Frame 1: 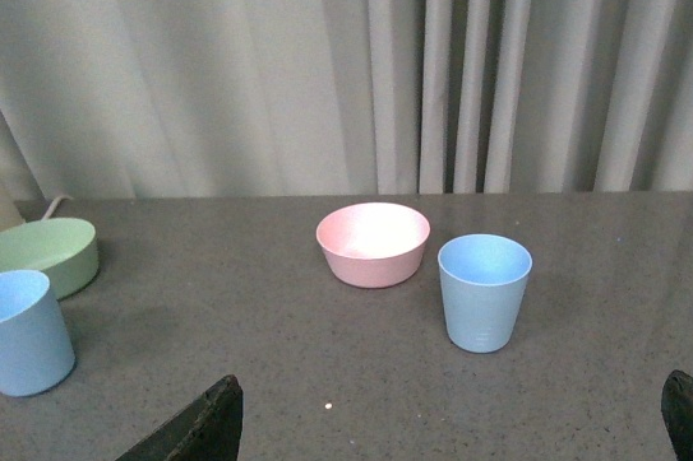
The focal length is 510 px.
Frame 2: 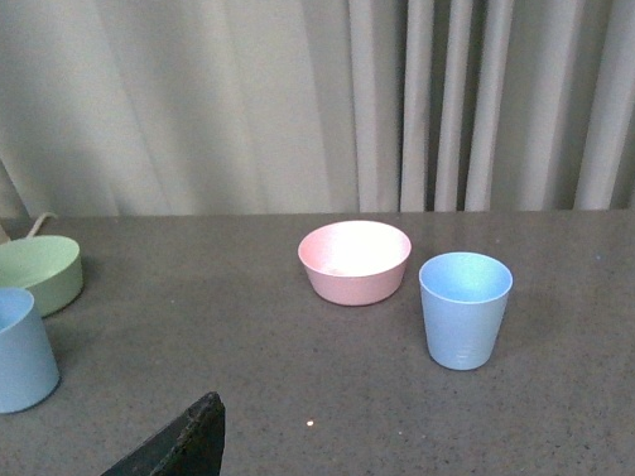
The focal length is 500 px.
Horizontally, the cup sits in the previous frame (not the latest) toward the right.
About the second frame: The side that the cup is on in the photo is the right.
